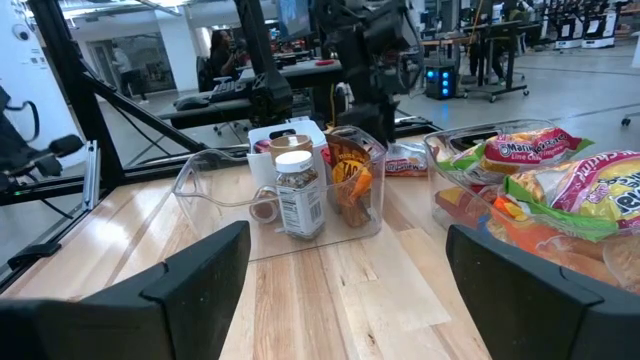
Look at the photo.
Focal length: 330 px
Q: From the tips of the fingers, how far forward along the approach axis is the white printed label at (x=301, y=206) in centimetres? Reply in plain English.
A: Ignoring sideways offset, the white printed label at (x=301, y=206) is ahead of the fingertips along the approach axis by 25.8 cm.
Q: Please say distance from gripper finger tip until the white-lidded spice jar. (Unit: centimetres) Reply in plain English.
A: The white-lidded spice jar sits 28.3 cm from the gripper's fingertips.
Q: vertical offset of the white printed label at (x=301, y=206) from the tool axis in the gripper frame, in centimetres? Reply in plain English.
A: The TCP, moving up or down in the gripper's own frame to center on the white printed label at (x=301, y=206), needs to go 10.8 cm down.
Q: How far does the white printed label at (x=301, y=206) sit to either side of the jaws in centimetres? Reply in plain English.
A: The lateral offset of the white printed label at (x=301, y=206) from the gripper fingertips is 3.4 cm left.
